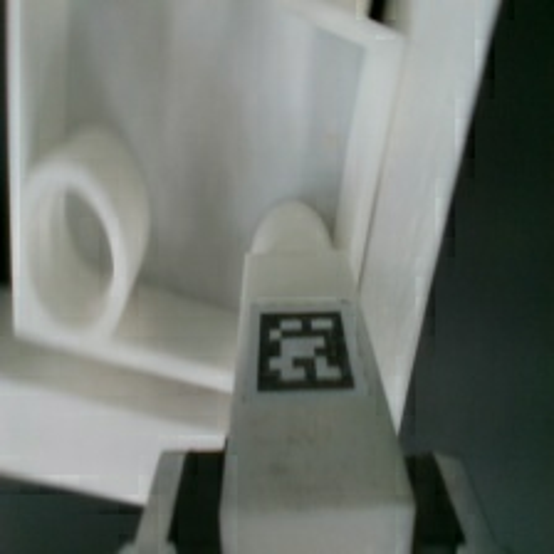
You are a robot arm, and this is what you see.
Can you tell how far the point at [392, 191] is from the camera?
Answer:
4.5 in
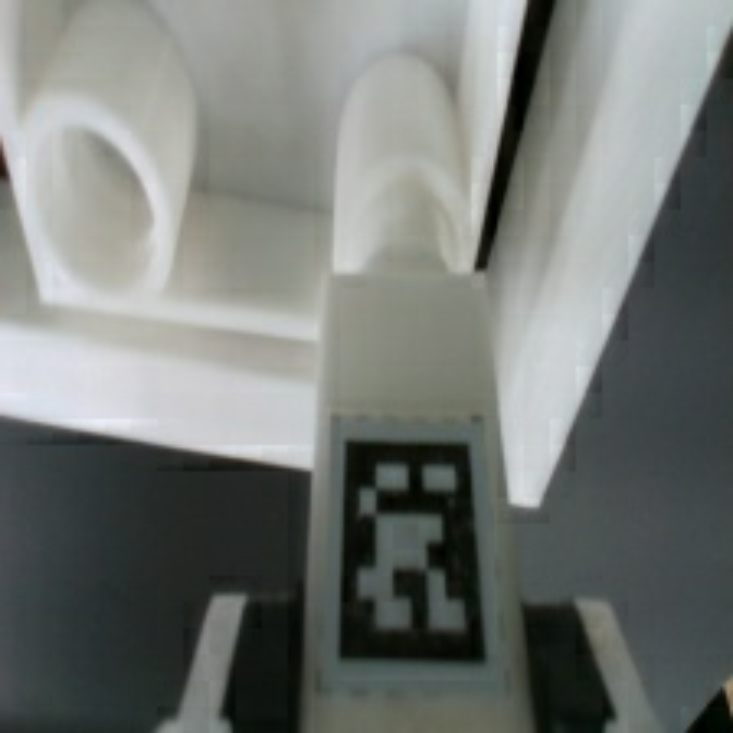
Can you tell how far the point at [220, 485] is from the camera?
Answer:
7.9 in
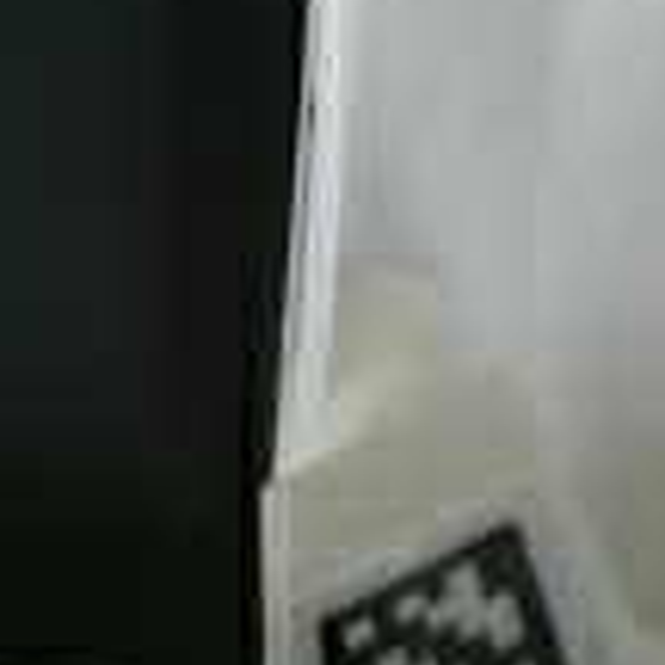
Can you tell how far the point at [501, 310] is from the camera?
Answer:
5.6 in
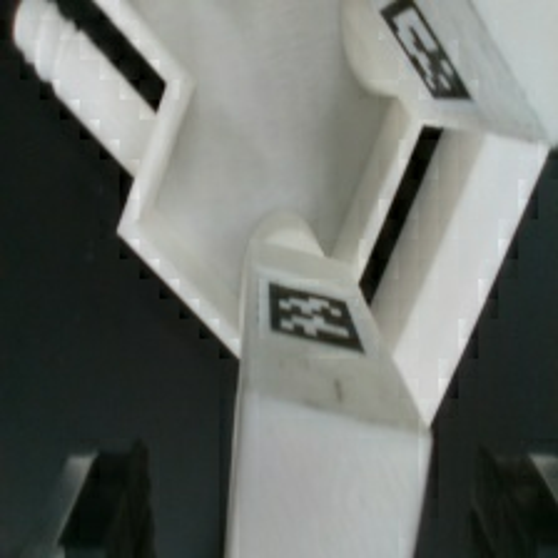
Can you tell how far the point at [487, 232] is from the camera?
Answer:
5.1 in
